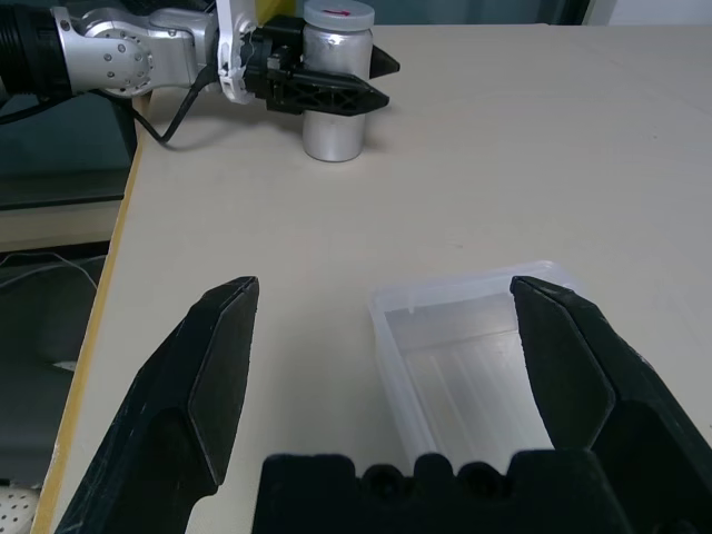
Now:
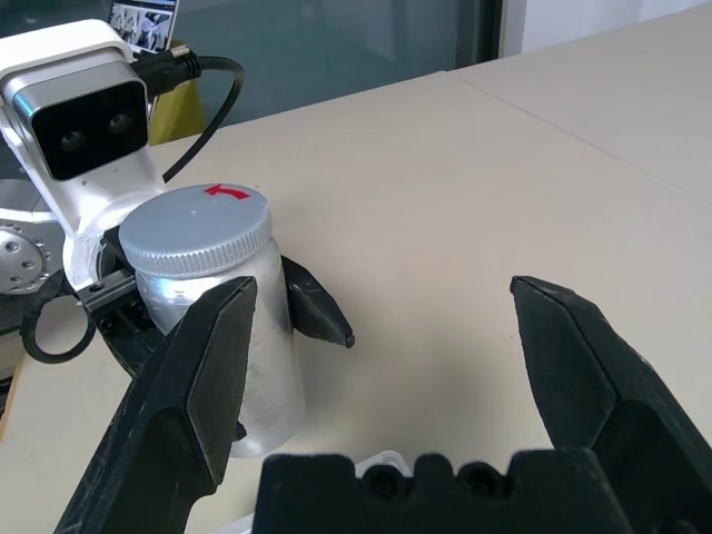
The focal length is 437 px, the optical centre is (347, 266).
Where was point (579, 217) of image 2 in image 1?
[679, 157]
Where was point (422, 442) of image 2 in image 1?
hidden
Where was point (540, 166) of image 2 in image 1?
[638, 113]
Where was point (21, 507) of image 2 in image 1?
[142, 268]
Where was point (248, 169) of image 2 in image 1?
hidden
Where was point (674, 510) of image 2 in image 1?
on the gripper
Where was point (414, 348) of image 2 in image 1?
[522, 222]
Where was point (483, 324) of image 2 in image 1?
[589, 216]
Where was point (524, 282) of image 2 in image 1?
on the gripper
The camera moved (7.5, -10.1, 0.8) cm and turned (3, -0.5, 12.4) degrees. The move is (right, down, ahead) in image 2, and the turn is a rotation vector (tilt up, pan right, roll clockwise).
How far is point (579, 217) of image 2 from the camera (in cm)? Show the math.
In image 1: (679, 157)
Lens distortion: too large to triangulate
Depth by eye ~ 40.0 cm
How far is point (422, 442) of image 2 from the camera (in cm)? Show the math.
In image 1: hidden, so can't triangulate
Depth by eye ~ 25.4 cm
